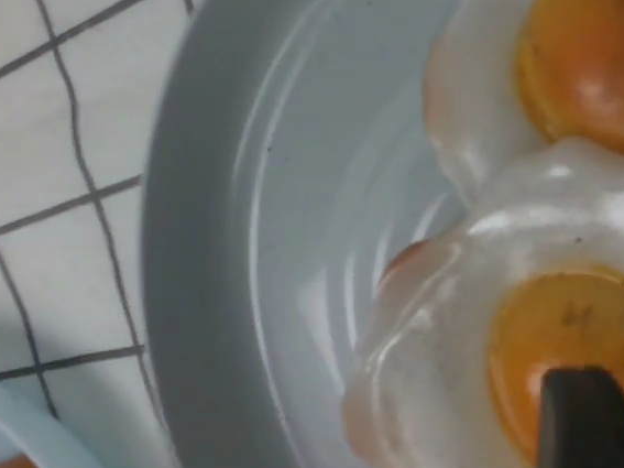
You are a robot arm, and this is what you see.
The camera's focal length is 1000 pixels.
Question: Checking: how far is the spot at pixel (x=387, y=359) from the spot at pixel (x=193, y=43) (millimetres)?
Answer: 72 mm.

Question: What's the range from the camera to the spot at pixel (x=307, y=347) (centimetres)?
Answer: 21.5 cm.

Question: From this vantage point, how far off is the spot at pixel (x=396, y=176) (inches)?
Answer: 7.5 in.

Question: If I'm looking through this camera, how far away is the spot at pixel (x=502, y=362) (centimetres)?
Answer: 16.6 cm.

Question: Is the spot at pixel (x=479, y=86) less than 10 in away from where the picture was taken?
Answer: Yes.

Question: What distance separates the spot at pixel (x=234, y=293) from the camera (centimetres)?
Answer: 22.1 cm.

